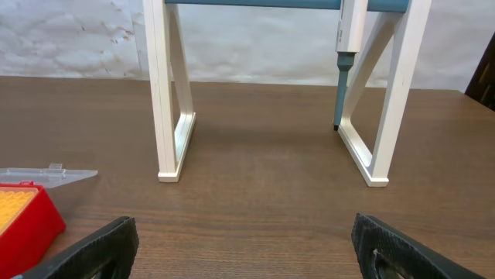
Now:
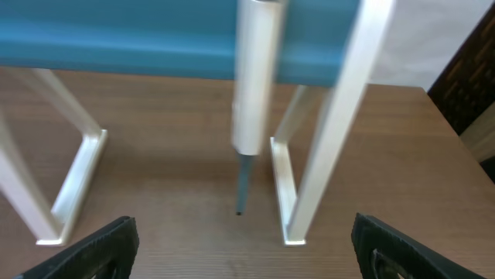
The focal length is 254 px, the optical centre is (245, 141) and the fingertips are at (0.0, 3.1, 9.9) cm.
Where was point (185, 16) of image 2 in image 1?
out of view
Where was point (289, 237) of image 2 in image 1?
[373, 175]
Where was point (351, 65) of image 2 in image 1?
out of view
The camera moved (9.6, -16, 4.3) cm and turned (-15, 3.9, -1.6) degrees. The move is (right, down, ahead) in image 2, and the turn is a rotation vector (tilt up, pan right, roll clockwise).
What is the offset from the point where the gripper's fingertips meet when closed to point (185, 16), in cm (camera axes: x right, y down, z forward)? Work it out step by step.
In image 1: out of view, so can't triangulate
Estimated depth ≈ 16.3 cm
Right of the camera = (x − centre x) × depth / focal length = (185 − 245) × 16.3 / 254 = -3.9 cm
Down from the camera = (y − centre y) × depth / focal length = (16 − 141) × 16.3 / 254 = -8.0 cm
Offset = (right, down, depth) − fingertips = (-3.9, -8.0, 16.3) − (0.0, 3.1, 9.9) = (-3.9, -11.1, 6.4) cm
Between the fingers? no
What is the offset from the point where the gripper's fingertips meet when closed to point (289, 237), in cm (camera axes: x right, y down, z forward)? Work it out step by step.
In image 1: (373, 175)
Lens distortion: small
With the camera's turn undone = (373, 175) rotated by (15, -3.9, 1.6) degrees = (352, 111)
Shift in y = 111 − 237 = -126 px
Pixels from centre = 111 − 141 = -30 px
Depth = (focal length × move down − pixels from centre × move ahead) / shift = (254 × (-16) − (-30) × 4.3) / (-126) = (-4064 − (-129)) / (-126) = -3935 / (-126) = 31.2 cm
Right of the camera = (x − centre x) × depth / focal length = (289 − 245) × 31.2 / 254 = 5.4 cm
Down from the camera = (y − centre y) × depth / focal length = (237 − 141) × 31.2 / 254 = 11.8 cm
Offset = (right, down, depth) − fingertips = (5.4, 11.8, 31.2) − (0.0, 3.1, 9.9) = (5.4, 8.7, 21.3) cm
Between the fingers? no
